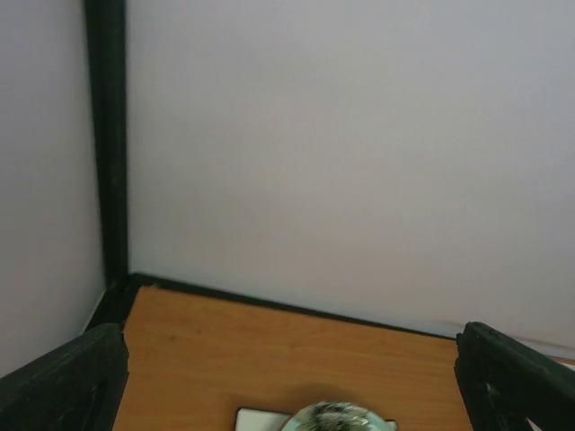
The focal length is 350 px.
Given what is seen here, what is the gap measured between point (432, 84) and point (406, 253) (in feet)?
0.816

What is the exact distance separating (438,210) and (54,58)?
452 millimetres

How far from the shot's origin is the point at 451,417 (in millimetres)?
516

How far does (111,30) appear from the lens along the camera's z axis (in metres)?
0.324

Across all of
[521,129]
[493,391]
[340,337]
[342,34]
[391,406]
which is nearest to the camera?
[493,391]

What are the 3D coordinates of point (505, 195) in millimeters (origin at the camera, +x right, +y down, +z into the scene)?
(283, -27, 447)

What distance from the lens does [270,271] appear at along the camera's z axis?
1.828 ft

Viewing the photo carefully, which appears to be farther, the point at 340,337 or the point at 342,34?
the point at 340,337

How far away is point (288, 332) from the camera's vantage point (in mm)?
547

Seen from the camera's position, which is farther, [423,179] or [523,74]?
[423,179]

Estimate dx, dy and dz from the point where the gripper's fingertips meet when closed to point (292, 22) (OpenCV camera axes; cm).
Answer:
(0.6, -22.0, 23.8)

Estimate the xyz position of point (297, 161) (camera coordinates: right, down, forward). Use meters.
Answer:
(0.016, -0.067, 0.430)

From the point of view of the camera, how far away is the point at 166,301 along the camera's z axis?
1.732 feet

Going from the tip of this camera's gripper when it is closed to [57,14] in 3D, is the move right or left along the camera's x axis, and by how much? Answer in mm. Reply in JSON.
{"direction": "left", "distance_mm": 184}

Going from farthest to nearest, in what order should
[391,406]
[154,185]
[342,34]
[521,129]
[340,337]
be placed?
1. [340,337]
2. [391,406]
3. [154,185]
4. [521,129]
5. [342,34]

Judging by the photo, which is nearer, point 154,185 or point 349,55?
point 349,55

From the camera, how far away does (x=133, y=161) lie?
17.30 inches

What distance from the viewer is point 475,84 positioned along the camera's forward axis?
1.188ft

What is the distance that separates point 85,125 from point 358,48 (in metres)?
0.293

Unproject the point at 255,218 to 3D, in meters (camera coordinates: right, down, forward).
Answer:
(-0.040, 0.003, 0.491)

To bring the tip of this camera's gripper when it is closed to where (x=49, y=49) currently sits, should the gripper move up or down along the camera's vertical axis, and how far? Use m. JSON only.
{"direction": "up", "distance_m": 0.169}

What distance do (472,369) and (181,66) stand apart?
37.3 cm

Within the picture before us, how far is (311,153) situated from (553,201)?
1.059 ft

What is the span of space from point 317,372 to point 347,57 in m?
0.419

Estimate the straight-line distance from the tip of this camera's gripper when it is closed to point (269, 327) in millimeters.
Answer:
472

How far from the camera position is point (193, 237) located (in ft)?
1.701

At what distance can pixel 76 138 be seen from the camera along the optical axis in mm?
357
